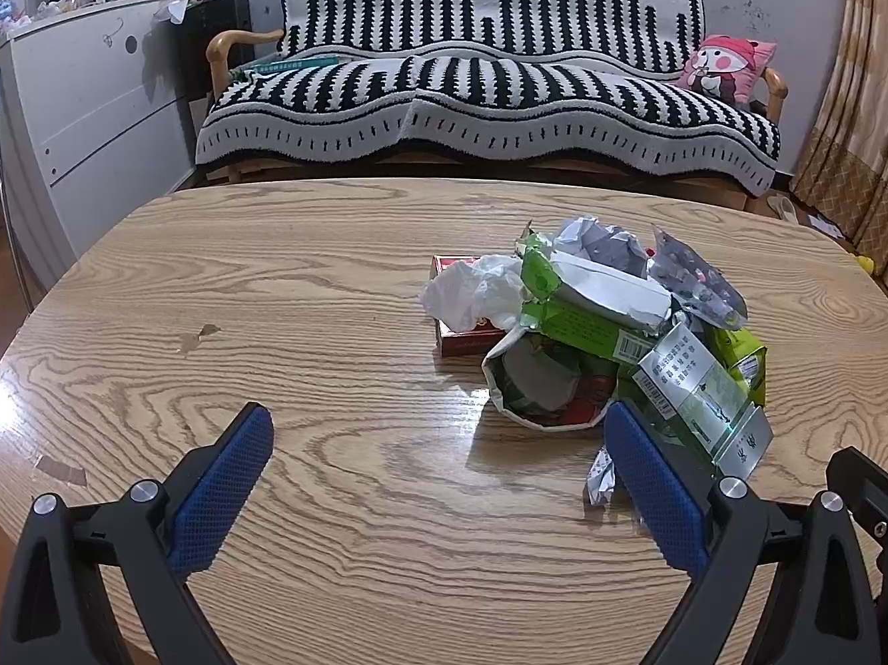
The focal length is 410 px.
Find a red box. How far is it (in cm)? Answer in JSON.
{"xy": [483, 336], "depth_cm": 28.2}
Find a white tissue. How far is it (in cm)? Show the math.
Pixel: (464, 294)
Endpoints: (470, 262), (472, 328)
Size in the image = sqrt((472 - 470)**2 + (328 - 262)**2) = 66 px
Physical size ~ 4.4 cm
Distance = focal length * physical size / size in the image = 410 * 4.4 / 66 = 27.3 cm
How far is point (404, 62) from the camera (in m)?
0.956
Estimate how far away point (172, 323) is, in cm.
31.2
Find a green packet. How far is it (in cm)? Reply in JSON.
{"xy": [734, 349], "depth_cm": 22.1}
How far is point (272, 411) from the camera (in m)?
0.251
